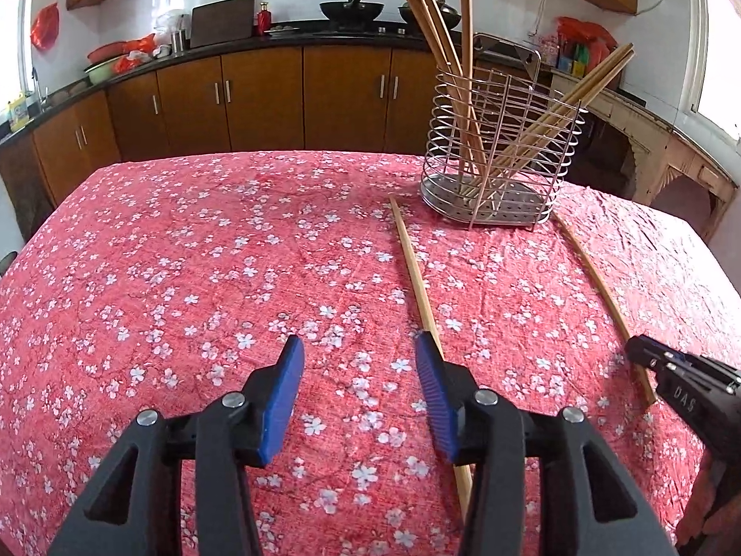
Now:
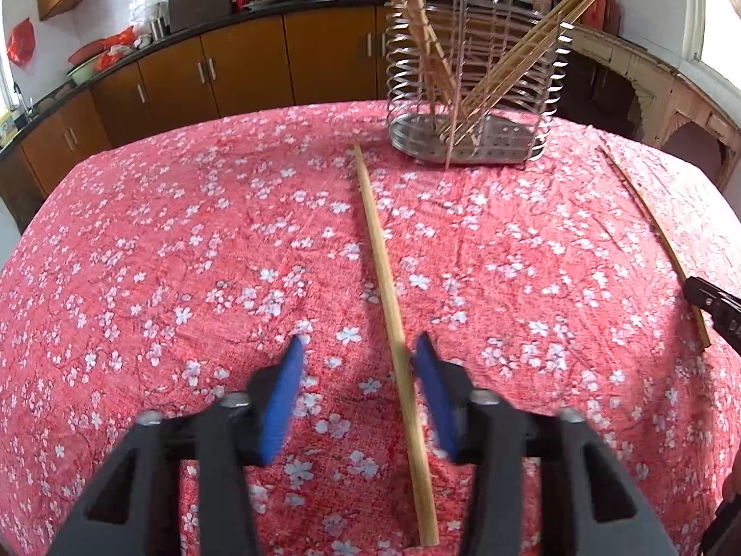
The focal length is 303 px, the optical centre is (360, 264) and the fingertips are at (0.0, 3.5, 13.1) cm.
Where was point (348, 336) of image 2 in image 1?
[401, 366]
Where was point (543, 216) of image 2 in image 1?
[547, 274]
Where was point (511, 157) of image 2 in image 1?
[522, 220]
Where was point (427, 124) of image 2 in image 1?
[453, 186]
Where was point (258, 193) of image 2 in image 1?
[307, 234]
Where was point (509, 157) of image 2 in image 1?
[521, 219]
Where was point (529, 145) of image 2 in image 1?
[538, 210]
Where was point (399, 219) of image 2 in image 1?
[434, 272]
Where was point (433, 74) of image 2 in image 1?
[469, 147]
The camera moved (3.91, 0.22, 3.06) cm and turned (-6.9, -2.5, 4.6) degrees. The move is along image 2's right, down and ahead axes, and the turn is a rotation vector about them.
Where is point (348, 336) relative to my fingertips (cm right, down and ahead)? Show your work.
In image 1: (401, 366)
Lens distortion: small
Corrected for the turn = (401, 366) rotated by (6.9, 2.5, -4.6) degrees = (419, 323)
Disparity in x = 419 - 348 = 71 px
Pixels from centre = 419 - 360 = 59 px
Depth = (focal length * move right - pixels from centre * move ahead) / disparity = (303 * 3.91 - 59 * 3.06) / 71 = (1184.73 - 180.54) / 71 = 1004.19 / 71 = 14.1 cm
Right of the camera = (x - centre x) * depth / focal length = (348 - 360) * 14.1 / 303 = -0.6 cm
Down from the camera = (y - centre y) * depth / focal length = (336 - 264) * 14.1 / 303 = 3.4 cm
From the fingertips = (right, down, depth) - fingertips = (-0.6, 3.4, 14.1) - (0.0, 3.5, 13.1) = (-0.6, -0.1, 1.0) cm
Between the fingers? maybe
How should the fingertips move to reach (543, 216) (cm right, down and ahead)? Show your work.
In image 1: (547, 274)
Lens distortion: too large to triangulate
Depth by eye ~ 18.3 cm
Right of the camera ~ 12.8 cm
Down from the camera ~ -3.3 cm
From the fingertips = (right, down, depth) - fingertips = (12.8, -3.3, 18.3) - (0.0, 3.5, 13.1) = (12.8, -6.8, 5.2) cm
Between the fingers? no
